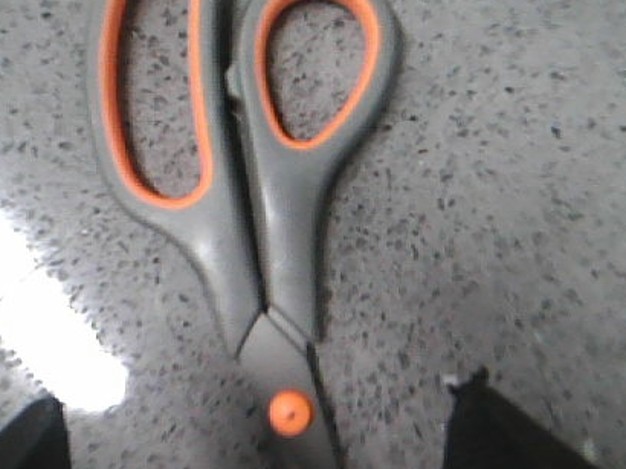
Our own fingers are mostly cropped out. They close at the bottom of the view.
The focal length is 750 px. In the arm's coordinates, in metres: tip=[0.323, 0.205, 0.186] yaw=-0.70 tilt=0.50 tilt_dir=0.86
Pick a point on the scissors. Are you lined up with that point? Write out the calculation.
Scissors: at (246, 225)
Going straight down, the gripper lands at: (264, 412)
Error right in the picture ~ -0.004 m
Error up in the picture ~ 0.045 m
Picture right, in the arm's axes = (cos(yaw), sin(yaw)) = (cos(-0.70), sin(-0.70)) = (0.765, -0.644)
Picture up, in the arm's axes = (-sin(yaw), cos(yaw)) = (0.644, 0.765)
Move = error right * picture right + error up * picture up = -0.004 * (0.765, -0.644) + 0.045 * (0.644, 0.765) = (0.026, 0.037) m
New position = tip + move = (0.323, 0.205) + (0.026, 0.037) = (0.349, 0.242) m
Length of the move = sqrt(0.026**2 + 0.037**2) = 0.045 m
Lined up (within 0.02 m)? 0.045 >= 0.02, so no
